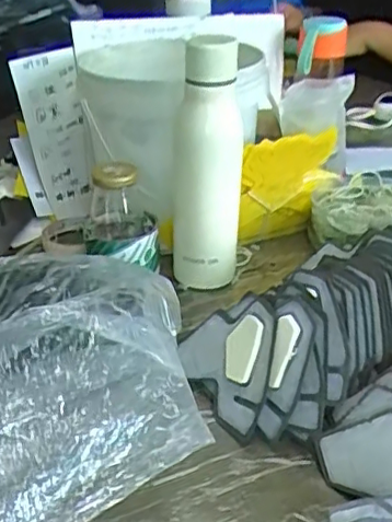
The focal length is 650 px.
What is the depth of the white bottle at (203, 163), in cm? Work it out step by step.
Edges: (213, 35), (205, 290)
Real span ≈ 25.7 cm
Apparent span = sqrt((213 - 205)^2 + (290 - 35)^2) = 255 px
Distance from the camera = focal length * real span / apparent span = 650 * 25.7 / 255 = 65.5 cm
